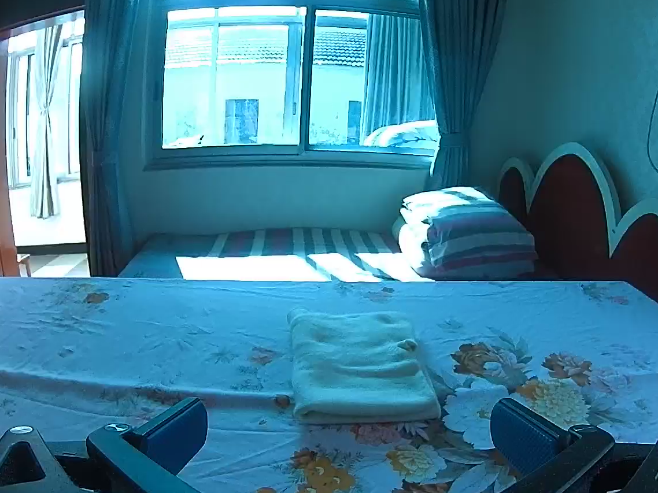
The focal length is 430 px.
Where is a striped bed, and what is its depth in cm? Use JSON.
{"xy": [293, 245], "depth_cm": 208.2}
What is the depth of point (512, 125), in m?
2.155
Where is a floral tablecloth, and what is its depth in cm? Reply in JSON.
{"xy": [91, 338], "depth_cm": 64.9}
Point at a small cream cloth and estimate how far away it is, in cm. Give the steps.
Pixel: (359, 367)
Endpoints: (292, 368), (424, 362)
Size in pixels = sqrt((424 - 292)^2 + (368 - 362)^2) = 132 px
Physical size: about 18.3 cm
Distance from the camera = focal length * physical size / size in pixels = 430 * 18.3 / 132 = 59.6 cm
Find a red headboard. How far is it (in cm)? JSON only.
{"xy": [582, 217], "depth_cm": 158.5}
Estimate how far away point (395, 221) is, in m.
2.399
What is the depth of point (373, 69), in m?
2.229
